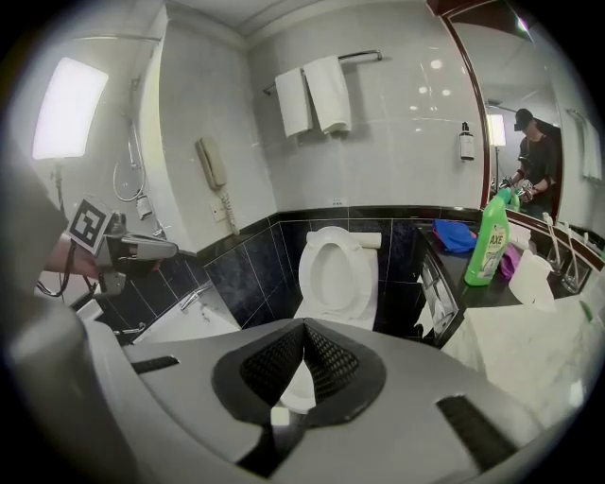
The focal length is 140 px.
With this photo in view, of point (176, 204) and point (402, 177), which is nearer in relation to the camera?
point (176, 204)

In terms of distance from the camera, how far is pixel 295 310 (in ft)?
4.101

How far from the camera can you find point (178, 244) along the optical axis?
0.557 m

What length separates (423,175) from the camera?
19.99 inches

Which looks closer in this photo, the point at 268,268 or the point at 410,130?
the point at 410,130

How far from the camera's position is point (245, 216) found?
27.72 inches

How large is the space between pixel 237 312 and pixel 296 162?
87.5 cm

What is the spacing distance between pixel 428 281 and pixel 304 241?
2.366ft

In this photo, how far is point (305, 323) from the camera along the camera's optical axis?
98 mm

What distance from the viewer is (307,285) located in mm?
696

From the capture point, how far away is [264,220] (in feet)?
2.743

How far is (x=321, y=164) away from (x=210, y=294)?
0.905 m

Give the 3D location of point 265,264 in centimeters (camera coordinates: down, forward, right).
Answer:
(13.0, 86.1, -24.2)

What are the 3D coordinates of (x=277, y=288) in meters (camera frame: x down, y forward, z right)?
(0.328, 0.990, -0.193)

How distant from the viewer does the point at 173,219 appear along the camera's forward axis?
46.2 centimetres

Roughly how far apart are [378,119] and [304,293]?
923 mm

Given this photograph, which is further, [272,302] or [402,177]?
[272,302]

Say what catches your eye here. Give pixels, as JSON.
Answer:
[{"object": "seat ring", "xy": [337, 263]}]
